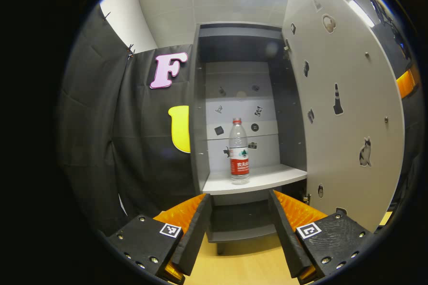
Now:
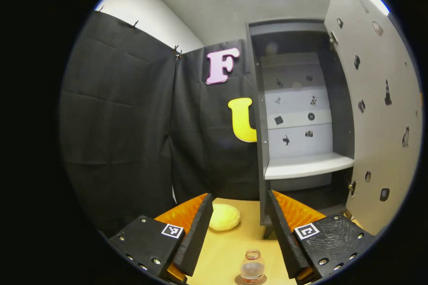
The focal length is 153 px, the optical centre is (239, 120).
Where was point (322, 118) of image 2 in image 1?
[267, 129]
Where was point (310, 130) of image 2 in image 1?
[254, 141]
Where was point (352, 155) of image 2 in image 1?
[304, 166]
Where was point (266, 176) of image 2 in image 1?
[205, 190]
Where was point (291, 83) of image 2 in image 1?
[235, 92]
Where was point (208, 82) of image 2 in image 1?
[151, 86]
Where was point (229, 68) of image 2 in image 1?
[174, 73]
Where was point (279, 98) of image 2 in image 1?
[220, 107]
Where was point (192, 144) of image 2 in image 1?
[131, 152]
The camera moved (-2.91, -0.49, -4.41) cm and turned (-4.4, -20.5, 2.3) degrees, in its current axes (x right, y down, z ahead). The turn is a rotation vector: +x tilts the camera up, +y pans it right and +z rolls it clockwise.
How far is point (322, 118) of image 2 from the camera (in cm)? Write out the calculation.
Same point in image 1: (267, 129)
Lens distortion: too large to triangulate
Depth: about 67.9 cm
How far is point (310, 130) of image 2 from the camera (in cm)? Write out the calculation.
Same point in image 1: (254, 141)
Lens distortion: too large to triangulate
Depth: about 69.1 cm
